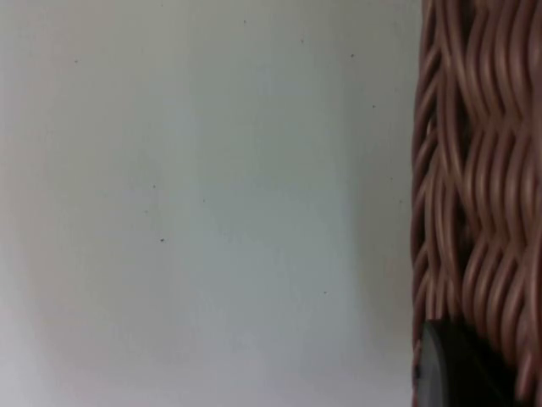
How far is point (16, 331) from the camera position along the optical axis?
0.758 ft

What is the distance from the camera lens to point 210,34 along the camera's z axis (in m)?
0.253

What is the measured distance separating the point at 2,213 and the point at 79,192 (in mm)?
32

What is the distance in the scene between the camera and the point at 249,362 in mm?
277

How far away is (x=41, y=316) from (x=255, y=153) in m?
0.127

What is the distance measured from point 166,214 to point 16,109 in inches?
3.08

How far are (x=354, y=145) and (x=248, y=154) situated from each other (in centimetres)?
6.3

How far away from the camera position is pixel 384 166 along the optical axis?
0.299 metres

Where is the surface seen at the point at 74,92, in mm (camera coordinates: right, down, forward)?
(-88, -53, 232)

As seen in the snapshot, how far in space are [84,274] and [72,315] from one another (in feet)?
0.063

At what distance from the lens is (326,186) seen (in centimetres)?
28.6

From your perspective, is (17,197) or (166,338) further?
(166,338)

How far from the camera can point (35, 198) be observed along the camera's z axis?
229mm

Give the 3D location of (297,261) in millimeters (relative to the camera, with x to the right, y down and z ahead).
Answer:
(13, 27, 283)

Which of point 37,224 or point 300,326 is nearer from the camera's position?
point 37,224

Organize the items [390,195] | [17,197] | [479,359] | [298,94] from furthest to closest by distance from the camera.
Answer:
[390,195] > [298,94] > [17,197] > [479,359]

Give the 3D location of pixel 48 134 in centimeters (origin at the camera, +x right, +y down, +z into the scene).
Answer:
(-9.9, -3.4, 22.9)

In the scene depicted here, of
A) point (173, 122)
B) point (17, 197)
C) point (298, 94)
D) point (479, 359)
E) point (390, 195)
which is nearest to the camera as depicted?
point (479, 359)

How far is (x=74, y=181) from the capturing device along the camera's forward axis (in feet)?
0.770

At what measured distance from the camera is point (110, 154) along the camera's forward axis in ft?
0.787

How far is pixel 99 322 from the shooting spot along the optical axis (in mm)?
245

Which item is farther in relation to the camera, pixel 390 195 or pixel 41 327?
pixel 390 195

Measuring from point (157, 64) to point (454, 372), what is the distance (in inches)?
7.52
